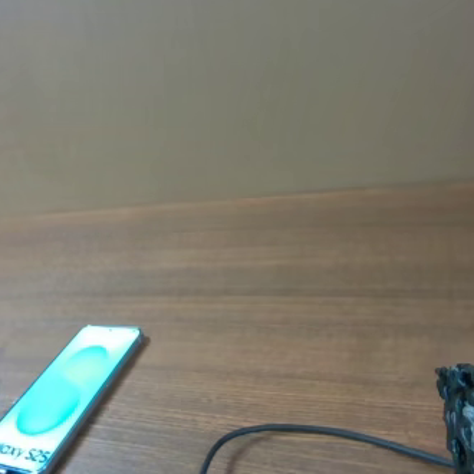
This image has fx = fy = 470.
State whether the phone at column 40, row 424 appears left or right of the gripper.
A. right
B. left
B. left
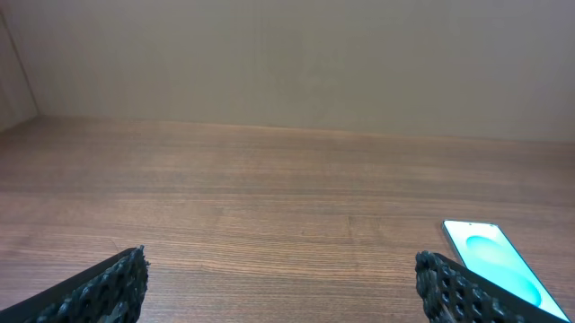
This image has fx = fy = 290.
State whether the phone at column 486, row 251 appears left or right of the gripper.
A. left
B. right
B. right
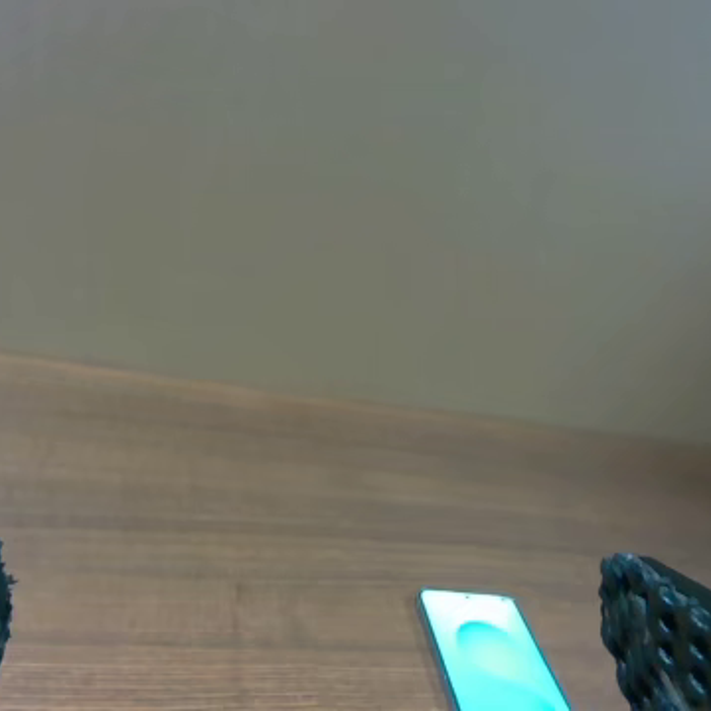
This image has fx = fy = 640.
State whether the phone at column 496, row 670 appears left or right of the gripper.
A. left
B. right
B. right
